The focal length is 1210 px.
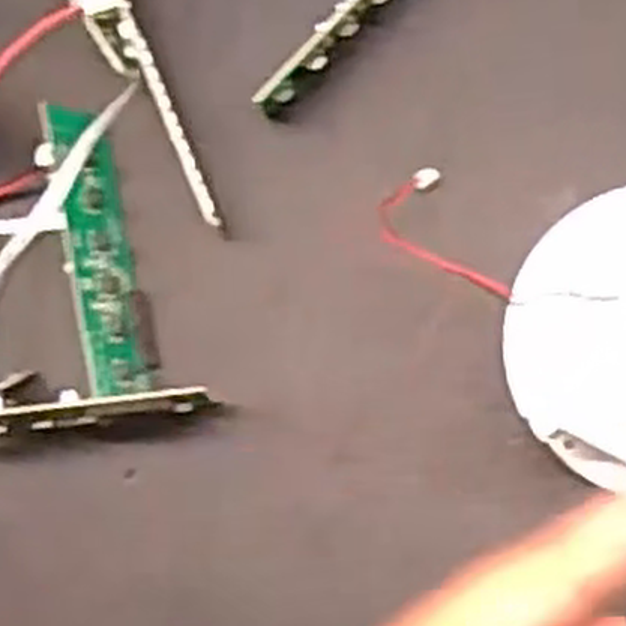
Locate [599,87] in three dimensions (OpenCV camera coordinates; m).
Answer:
(0.076, -0.060, 0.322)

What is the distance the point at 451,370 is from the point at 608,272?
2.43 inches

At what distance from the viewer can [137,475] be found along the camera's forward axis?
337 mm

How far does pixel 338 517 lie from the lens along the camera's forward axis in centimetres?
31.9

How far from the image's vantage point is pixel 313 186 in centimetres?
33.6

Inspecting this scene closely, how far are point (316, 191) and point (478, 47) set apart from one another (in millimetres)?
58

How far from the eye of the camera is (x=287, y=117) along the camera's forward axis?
1.114 ft

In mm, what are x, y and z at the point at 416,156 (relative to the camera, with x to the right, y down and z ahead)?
(28, -42, 330)

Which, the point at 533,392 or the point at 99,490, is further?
the point at 99,490

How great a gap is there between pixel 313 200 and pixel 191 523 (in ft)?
0.31

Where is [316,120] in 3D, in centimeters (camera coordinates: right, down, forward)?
(0.1, -5.3, 33.8)

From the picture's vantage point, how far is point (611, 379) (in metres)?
0.27

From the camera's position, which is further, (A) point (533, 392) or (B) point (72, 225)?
(B) point (72, 225)

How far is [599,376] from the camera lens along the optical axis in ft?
0.89

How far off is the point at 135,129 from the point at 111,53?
23 millimetres

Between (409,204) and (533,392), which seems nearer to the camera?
(533,392)

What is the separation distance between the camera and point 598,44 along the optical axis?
12.74 inches

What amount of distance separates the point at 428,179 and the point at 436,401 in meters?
0.06

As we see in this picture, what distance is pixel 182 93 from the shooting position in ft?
1.14

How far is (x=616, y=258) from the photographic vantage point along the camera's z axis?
0.27 metres
